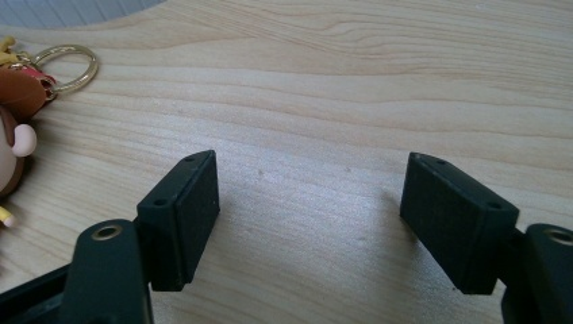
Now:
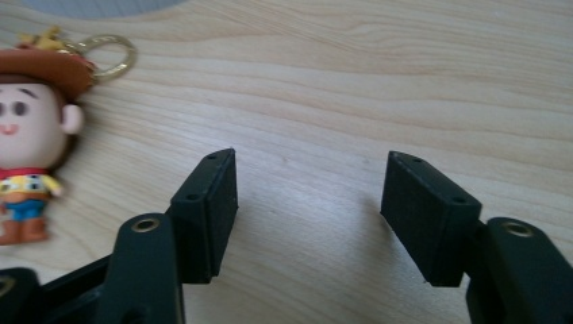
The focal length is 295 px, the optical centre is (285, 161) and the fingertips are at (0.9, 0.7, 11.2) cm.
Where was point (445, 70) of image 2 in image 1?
[427, 69]
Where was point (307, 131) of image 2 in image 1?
[284, 140]
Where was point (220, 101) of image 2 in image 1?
[191, 112]
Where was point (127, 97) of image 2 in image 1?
[89, 112]
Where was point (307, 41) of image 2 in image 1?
[282, 43]
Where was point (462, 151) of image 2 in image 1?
[449, 154]
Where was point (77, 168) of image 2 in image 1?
[34, 192]
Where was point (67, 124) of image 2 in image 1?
[17, 146]
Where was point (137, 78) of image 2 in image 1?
[100, 91]
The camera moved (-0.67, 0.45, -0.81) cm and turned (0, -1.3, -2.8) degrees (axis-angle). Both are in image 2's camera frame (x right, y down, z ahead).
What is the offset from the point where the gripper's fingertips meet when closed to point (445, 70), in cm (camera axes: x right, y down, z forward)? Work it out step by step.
Same point in image 1: (427, 69)
Lens distortion: small
Without the rotation = (427, 69) rotated by (0, 1.3, 2.8) degrees = (440, 75)
Shift in x = 440 - 445 = -5 px, too small to triangulate
Depth by eye ~ 14.6 cm
Right of the camera = (x - centre x) * depth / focal length = (445 - 285) * 14.6 / 295 = 7.9 cm
Down from the camera = (y - centre y) * depth / focal length = (70 - 161) * 14.6 / 295 = -4.5 cm
Offset = (right, down, depth) - fingertips = (7.9, -4.5, 14.6) - (0.9, 0.7, 11.2) = (7.0, -5.2, 3.4) cm
Between the fingers? no
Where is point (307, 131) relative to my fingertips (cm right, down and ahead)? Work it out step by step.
Same point in image 1: (284, 140)
Lens distortion: small
Without the rotation = (284, 140) rotated by (0, 1.3, 2.8) degrees = (292, 140)
Shift in x = 292 - 307 = -15 px
Pixels from centre = 292 - 285 = 7 px
Depth = (focal length * move right - pixels from centre * move ahead) / shift = (295 * (-0.67) - 7 * (-0.81)) / (-15) = (-197.65 - (-5.67)) / (-15) = -191.98 / (-15) = 12.8 cm
Right of the camera = (x - centre x) * depth / focal length = (307 - 285) * 12.8 / 295 = 1.0 cm
Down from the camera = (y - centre y) * depth / focal length = (131 - 161) * 12.8 / 295 = -1.3 cm
Offset = (right, down, depth) - fingertips = (1.0, -1.3, 12.8) - (0.9, 0.7, 11.2) = (0.1, -2.0, 1.6) cm
Between the fingers? no
